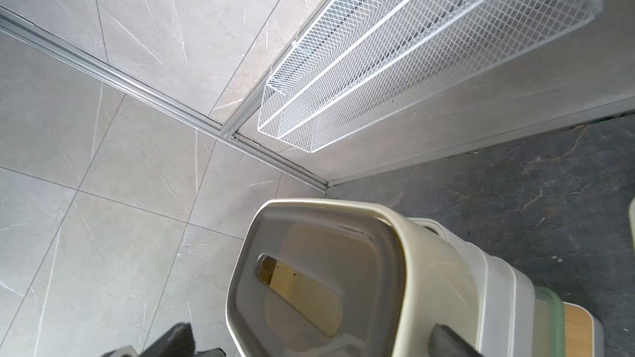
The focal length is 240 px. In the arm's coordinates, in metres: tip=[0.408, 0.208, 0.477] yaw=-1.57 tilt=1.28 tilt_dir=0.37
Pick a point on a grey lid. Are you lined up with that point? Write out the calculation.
Grey lid: at (340, 329)
Going straight down, the gripper lands at: (360, 342)
Offset right in the picture ≈ -0.014 m
Offset up in the picture ≈ 0.007 m
Picture right, in the arm's axes = (cos(yaw), sin(yaw)) = (cos(-1.57), sin(-1.57)) = (0.001, -1.000)
Picture up, in the arm's axes = (-sin(yaw), cos(yaw)) = (1.000, 0.001)
Move = offset right · picture right + offset up · picture up = -0.014 · (0.001, -1.000) + 0.007 · (1.000, 0.001) = (0.007, 0.014) m
Target = tip + move = (0.408, 0.208) + (0.007, 0.014) = (0.415, 0.222) m
Length of the move = √(0.007² + 0.014²) = 0.016 m
Lined up (within 0.02 m)? 0.016 < 0.02, so yes
